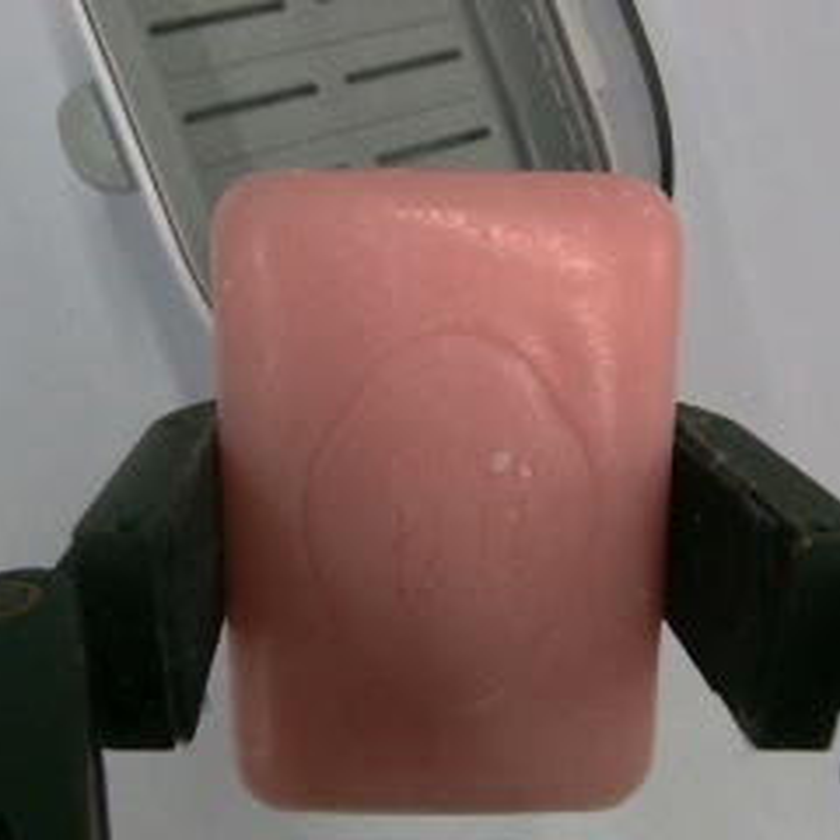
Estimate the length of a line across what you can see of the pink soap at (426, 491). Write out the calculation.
Physical size: about 4.6 cm
Edges: (225, 491), (666, 491)
Size in the image = 666 - 225 = 441 px
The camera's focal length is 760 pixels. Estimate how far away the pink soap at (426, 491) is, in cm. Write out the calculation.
Depth = focal length * physical size / size in the image = 760 * 4.6 / 441 = 7.9 cm
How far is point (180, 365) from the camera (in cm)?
17.3
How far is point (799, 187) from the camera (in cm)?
18.2
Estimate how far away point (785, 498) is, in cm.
6.9
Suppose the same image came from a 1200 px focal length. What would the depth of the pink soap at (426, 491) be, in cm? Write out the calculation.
Depth = focal length * physical size / size in the image = 1200 * 4.6 / 441 = 12.5 cm
